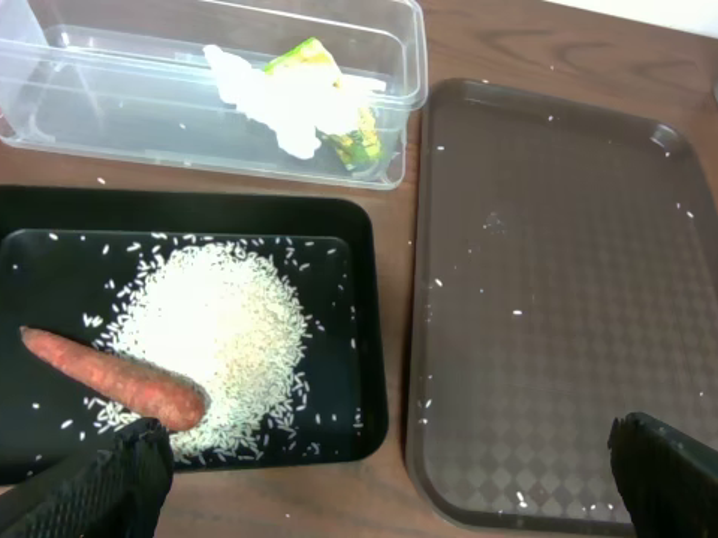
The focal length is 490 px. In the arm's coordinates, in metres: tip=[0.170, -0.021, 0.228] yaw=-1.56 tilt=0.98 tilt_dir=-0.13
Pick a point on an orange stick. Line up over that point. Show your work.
Orange stick: pixel (115, 372)
Spot straight below the gripper: (305, 507)
Gap right in the image ≈ -0.121 m
Gap up in the image ≈ 0.070 m
Image right, in the arm's axes = (cos(yaw), sin(yaw)) = (cos(-1.56), sin(-1.56)) = (0.011, -1.000)
Image up, in the arm's axes = (-sin(yaw), cos(yaw)) = (1.000, 0.011)
Move = gap right × image right + gap up × image up = -0.121 × (0.011, -1.000) + 0.070 × (1.000, 0.011) = (0.069, 0.122) m
Target = tip + move = (0.170, -0.021) + (0.069, 0.122) = (0.239, 0.101) m
Distance to move = √(0.069² + 0.122²) = 0.140 m
Lined up before moving (within 0.02 m)? 0.140 ≥ 0.02, so no
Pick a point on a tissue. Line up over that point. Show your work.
Tissue: pixel (280, 103)
Spot straight below the gripper: (305, 507)
Gap right in the image ≈ -0.045 m
Gap up in the image ≈ 0.252 m
Image right, in the arm's axes = (cos(yaw), sin(yaw)) = (cos(-1.56), sin(-1.56)) = (0.011, -1.000)
Image up, in the arm's axes = (-sin(yaw), cos(yaw)) = (1.000, 0.011)
Move = gap right × image right + gap up × image up = -0.045 × (0.011, -1.000) + 0.252 × (1.000, 0.011) = (0.252, 0.048) m
Target = tip + move = (0.170, -0.021) + (0.252, 0.048) = (0.422, 0.027) m
Distance to move = √(0.252² + 0.048²) = 0.257 m
Lined up before moving (within 0.02 m)? 0.257 ≥ 0.02, so no
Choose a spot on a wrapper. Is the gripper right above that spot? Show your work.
Wrapper: pixel (305, 60)
Spot straight below the gripper: (305, 507)
Gap right in the image ≈ -0.033 m
Gap up in the image ≈ 0.342 m
Image right, in the arm's axes = (cos(yaw), sin(yaw)) = (cos(-1.56), sin(-1.56)) = (0.011, -1.000)
Image up, in the arm's axes = (-sin(yaw), cos(yaw)) = (1.000, 0.011)
Move = gap right × image right + gap up × image up = -0.033 × (0.011, -1.000) + 0.342 × (1.000, 0.011) = (0.342, 0.037) m
Target = tip + move = (0.170, -0.021) + (0.342, 0.037) = (0.512, 0.016) m
Distance to move = √(0.342² + 0.037²) = 0.344 m
Lined up (within 0.02 m)? 0.344 ≥ 0.02, so no
